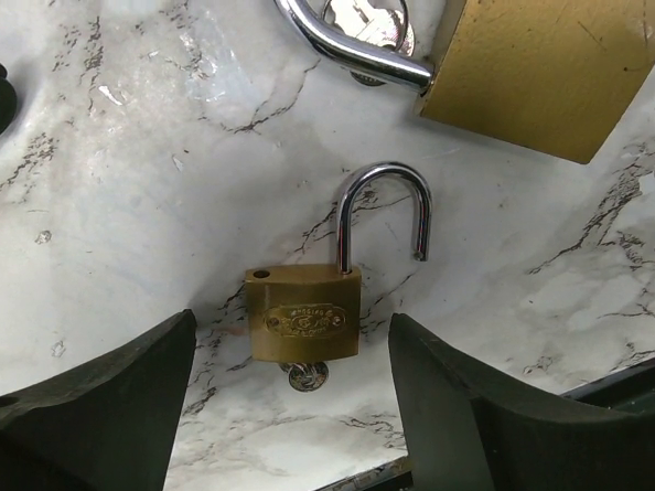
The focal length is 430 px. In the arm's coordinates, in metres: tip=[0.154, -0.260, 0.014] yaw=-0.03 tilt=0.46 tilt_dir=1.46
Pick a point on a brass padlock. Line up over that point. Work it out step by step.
Brass padlock: pixel (301, 306)
Where the gripper would land: (292, 324)
Error right in the image ≈ 0.004 m
Error up in the image ≈ 0.011 m
Image right, in the arm's axes = (cos(yaw), sin(yaw)) = (cos(-0.03), sin(-0.03)) = (1.000, -0.030)
Image up, in the arm's axes = (-sin(yaw), cos(yaw)) = (0.030, 1.000)
Move = error right × image right + error up × image up = 0.004 × (1.000, -0.030) + 0.011 × (0.030, 1.000) = (0.004, 0.011) m
Target = tip + move = (0.154, -0.260) + (0.004, 0.011) = (0.158, -0.249) m
Distance to move = √(0.004² + 0.011²) = 0.012 m
Lined up already (within 0.02 m)? 0.012 < 0.02, so yes
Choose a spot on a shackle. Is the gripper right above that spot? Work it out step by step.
Shackle: pixel (363, 177)
Where the gripper would land: (292, 324)
Error right in the image ≈ 0.022 m
Error up in the image ≈ 0.051 m
Image right, in the arm's axes = (cos(yaw), sin(yaw)) = (cos(-0.03), sin(-0.03)) = (1.000, -0.030)
Image up, in the arm's axes = (-sin(yaw), cos(yaw)) = (0.030, 1.000)
Move = error right × image right + error up × image up = 0.022 × (1.000, -0.030) + 0.051 × (0.030, 1.000) = (0.024, 0.050) m
Target = tip + move = (0.154, -0.260) + (0.024, 0.050) = (0.178, -0.210) m
Distance to move = √(0.024² + 0.050²) = 0.055 m
Lined up (within 0.02 m)? 0.055 ≥ 0.02, so no
